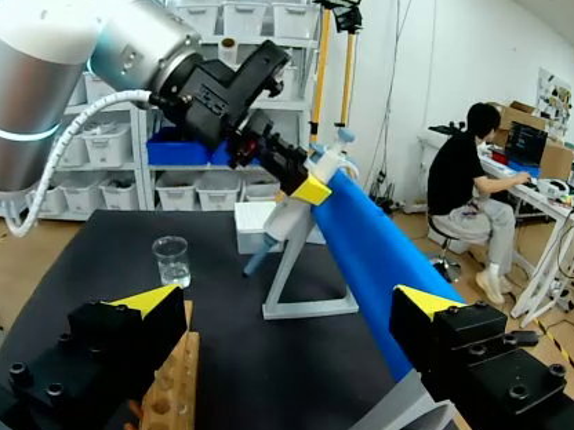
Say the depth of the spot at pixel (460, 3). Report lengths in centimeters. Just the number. 198
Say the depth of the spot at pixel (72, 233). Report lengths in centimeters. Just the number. 184
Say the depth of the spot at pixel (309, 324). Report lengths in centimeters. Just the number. 46
